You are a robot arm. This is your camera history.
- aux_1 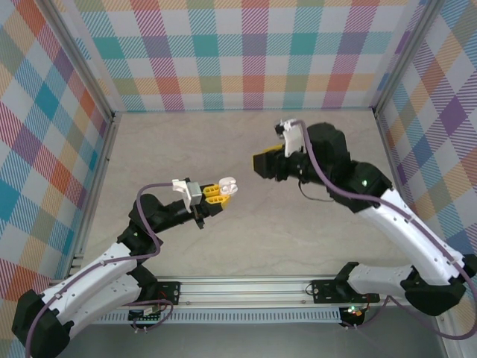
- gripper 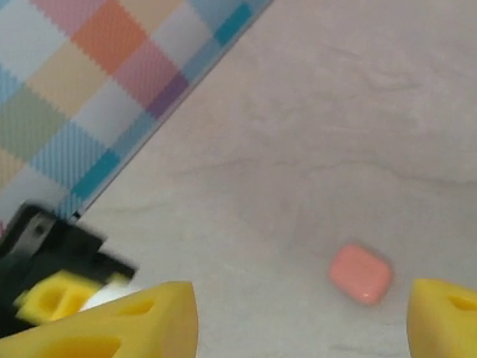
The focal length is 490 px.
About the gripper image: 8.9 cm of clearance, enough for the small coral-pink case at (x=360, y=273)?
Yes

